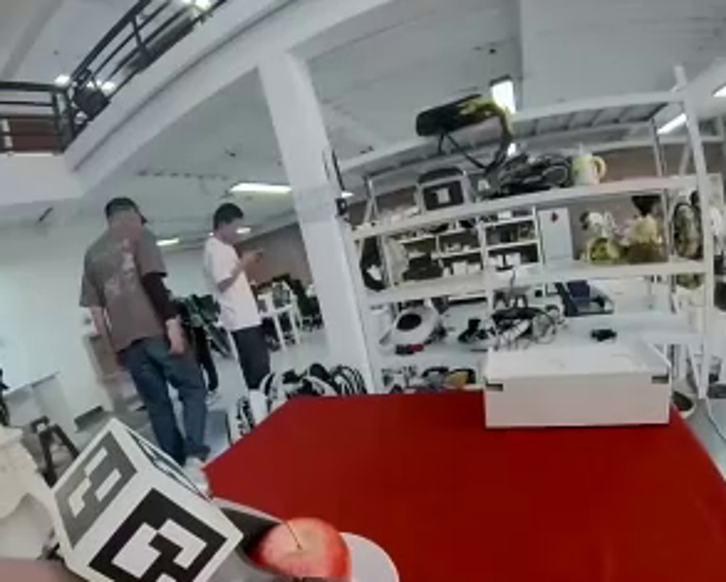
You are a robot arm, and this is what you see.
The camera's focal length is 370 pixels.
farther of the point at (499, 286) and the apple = point at (499, 286)
